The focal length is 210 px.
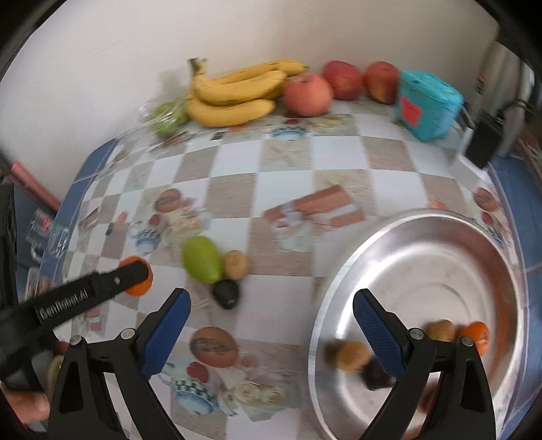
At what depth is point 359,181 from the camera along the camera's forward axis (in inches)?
8.21

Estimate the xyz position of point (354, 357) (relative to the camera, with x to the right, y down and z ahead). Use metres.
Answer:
(0.063, 0.092, 0.124)

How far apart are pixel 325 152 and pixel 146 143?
1.253ft

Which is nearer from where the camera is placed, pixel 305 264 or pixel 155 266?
pixel 305 264

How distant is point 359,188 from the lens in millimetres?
206

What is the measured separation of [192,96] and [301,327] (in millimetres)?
387

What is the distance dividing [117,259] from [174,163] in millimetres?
176

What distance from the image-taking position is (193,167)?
279mm

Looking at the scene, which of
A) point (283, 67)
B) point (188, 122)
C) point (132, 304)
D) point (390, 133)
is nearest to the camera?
point (132, 304)

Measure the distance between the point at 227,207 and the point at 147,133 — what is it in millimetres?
368

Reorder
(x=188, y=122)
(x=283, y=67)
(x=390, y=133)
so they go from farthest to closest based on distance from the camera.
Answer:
(x=188, y=122), (x=283, y=67), (x=390, y=133)

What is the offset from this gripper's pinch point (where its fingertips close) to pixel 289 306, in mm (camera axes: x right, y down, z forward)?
(16, 28, 44)

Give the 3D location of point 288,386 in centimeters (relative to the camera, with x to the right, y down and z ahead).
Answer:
(1.6, 13.1, 14.1)

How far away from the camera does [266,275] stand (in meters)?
0.19

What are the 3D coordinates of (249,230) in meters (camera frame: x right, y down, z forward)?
(-0.021, -0.002, 0.214)

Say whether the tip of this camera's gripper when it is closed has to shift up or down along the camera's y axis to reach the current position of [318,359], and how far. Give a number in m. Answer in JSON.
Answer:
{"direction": "down", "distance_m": 0.056}

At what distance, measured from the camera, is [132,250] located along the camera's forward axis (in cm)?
24.5

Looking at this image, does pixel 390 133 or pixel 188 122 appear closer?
pixel 390 133

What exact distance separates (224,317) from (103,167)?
523 mm

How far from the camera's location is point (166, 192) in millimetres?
272

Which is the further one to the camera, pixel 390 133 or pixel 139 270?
pixel 390 133

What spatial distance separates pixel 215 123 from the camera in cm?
29.8

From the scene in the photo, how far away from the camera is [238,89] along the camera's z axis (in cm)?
25.8

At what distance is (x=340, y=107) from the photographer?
276 millimetres

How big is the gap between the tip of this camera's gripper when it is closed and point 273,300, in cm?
5.5

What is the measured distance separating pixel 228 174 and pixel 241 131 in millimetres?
90

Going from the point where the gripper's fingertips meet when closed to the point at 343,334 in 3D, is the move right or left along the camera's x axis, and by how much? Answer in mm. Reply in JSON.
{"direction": "right", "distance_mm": 60}
